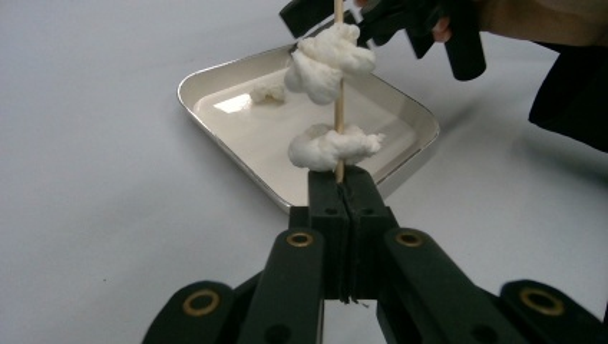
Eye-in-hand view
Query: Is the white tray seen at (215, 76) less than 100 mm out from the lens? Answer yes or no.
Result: no
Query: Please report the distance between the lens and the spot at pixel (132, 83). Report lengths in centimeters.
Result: Maybe 23.6 cm.
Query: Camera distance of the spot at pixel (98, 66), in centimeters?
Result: The depth is 24.4 cm.
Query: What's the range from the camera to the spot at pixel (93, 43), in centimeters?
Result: Somewhere near 26.5 cm.
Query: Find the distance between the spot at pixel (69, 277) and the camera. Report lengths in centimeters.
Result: About 13.8 cm.
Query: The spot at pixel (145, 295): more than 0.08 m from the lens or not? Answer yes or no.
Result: yes
